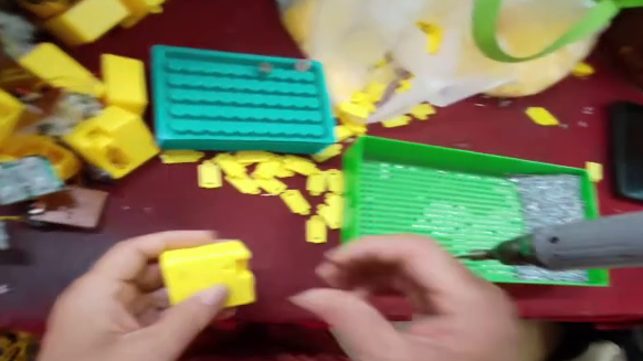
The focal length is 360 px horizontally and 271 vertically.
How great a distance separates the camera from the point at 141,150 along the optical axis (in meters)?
0.248

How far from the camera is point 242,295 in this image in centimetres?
17.5

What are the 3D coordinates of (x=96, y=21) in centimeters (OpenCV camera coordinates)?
(-15.2, -13.8, 26.3)

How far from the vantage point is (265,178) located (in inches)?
11.43

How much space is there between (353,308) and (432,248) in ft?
0.143

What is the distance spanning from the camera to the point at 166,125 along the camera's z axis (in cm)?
25.8

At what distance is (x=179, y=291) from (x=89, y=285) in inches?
1.64

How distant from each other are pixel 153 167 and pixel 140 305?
140mm

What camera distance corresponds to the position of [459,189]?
350 millimetres

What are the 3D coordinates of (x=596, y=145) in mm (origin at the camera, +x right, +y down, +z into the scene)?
(310, -46, 468)

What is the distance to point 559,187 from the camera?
14.79 inches

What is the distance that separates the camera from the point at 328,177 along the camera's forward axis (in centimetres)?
31.3

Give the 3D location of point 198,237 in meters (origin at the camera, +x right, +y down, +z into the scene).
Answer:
(-0.066, 0.039, 0.181)

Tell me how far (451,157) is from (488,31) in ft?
0.479

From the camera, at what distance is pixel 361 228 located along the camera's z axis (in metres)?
0.290

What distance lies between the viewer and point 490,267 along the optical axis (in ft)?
1.064
